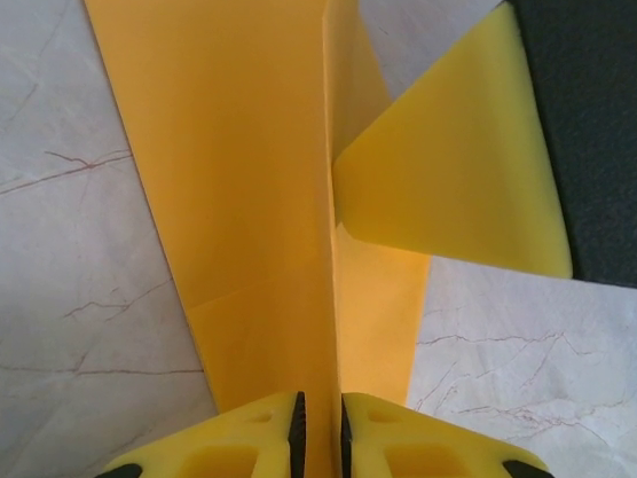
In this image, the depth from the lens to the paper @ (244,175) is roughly 11 cm.
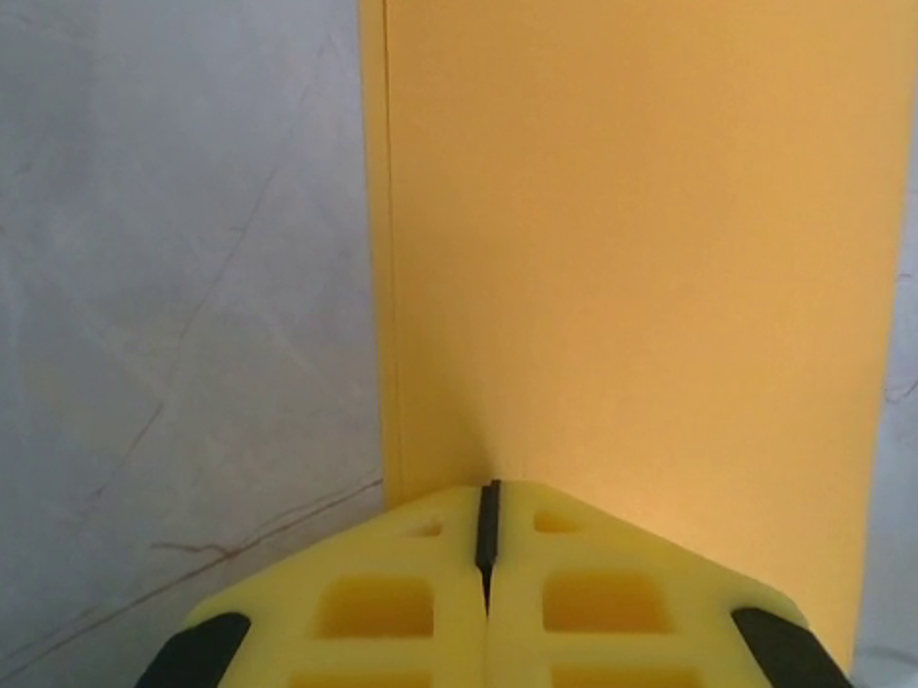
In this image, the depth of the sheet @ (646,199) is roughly 10 cm.
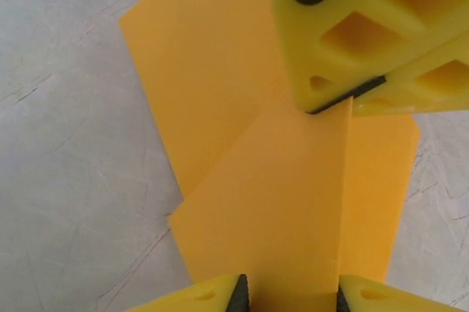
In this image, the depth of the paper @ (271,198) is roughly 9 cm.
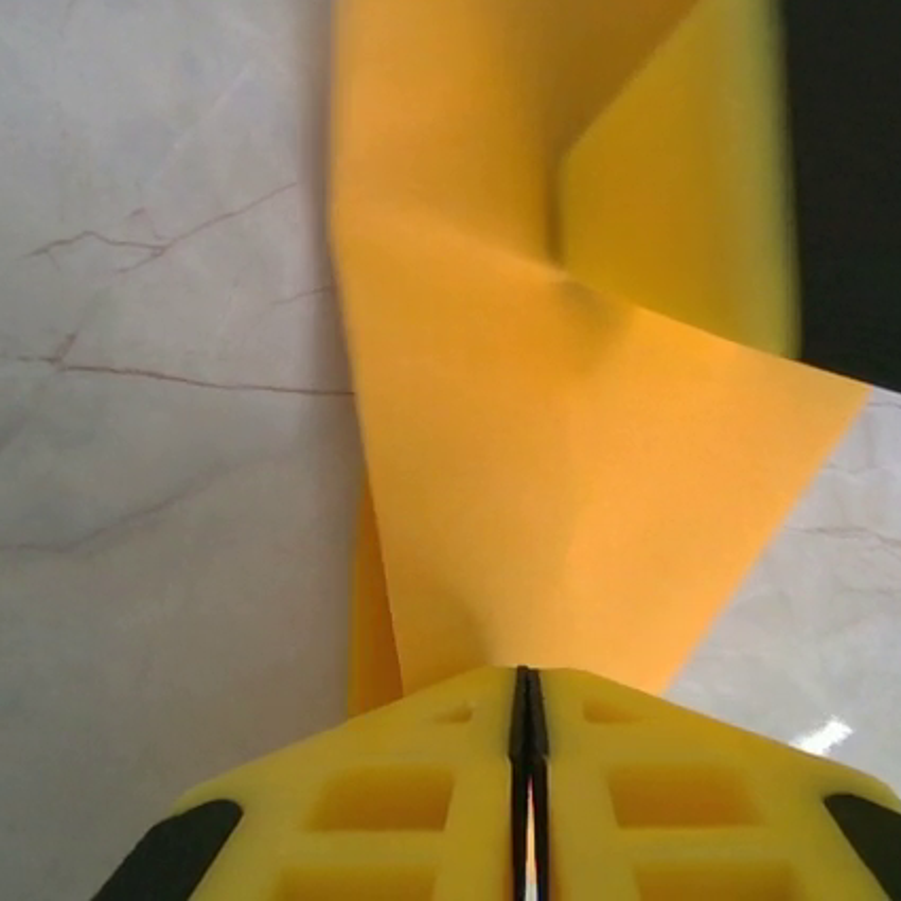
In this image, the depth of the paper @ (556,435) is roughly 11 cm.
